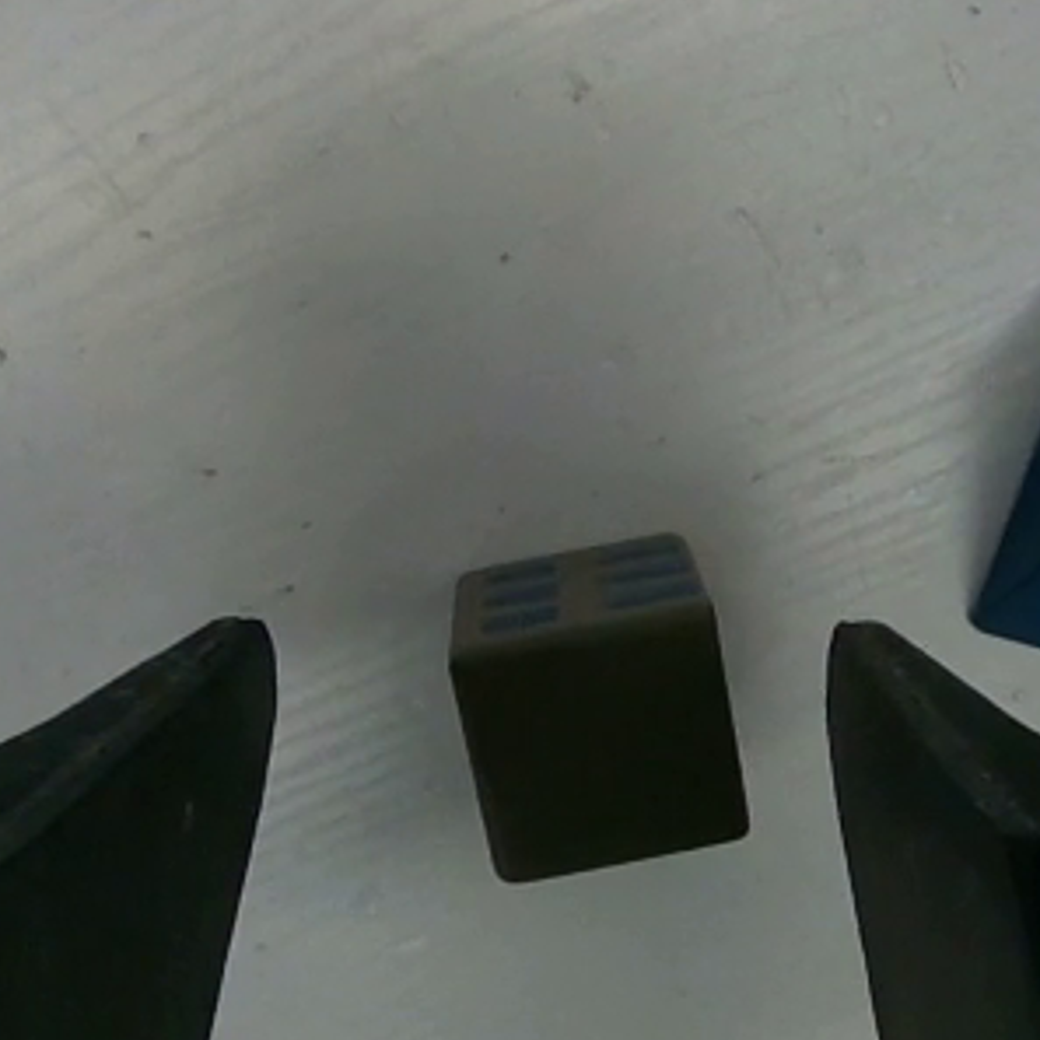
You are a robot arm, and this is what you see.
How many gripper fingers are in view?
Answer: Two
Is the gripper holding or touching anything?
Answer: No, nothing
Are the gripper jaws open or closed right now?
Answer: The jaws are open, with a wide gap between them.
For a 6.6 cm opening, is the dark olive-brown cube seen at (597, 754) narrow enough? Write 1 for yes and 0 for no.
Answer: 1
